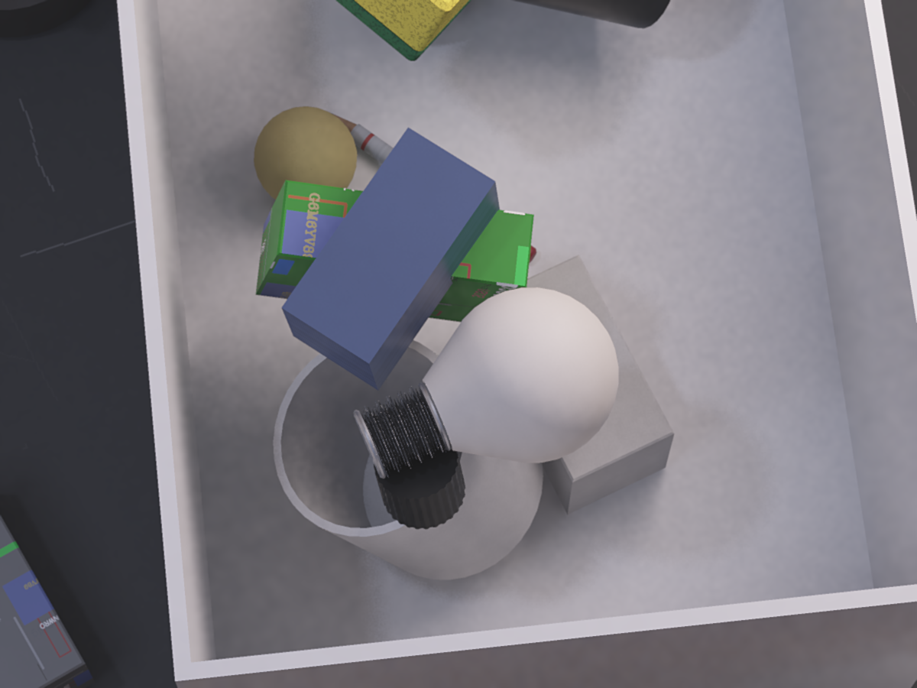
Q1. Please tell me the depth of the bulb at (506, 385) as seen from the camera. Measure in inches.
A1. 40.8

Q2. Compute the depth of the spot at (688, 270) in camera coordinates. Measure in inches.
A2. 48.3

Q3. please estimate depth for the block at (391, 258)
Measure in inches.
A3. 41.9

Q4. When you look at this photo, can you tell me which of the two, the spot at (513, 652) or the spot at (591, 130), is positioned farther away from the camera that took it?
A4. spot at (591, 130)

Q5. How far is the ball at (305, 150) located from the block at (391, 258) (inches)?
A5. 5.8

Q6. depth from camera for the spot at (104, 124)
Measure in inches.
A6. 49.1

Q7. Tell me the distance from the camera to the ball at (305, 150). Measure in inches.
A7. 47.2

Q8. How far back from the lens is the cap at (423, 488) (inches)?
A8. 41.9

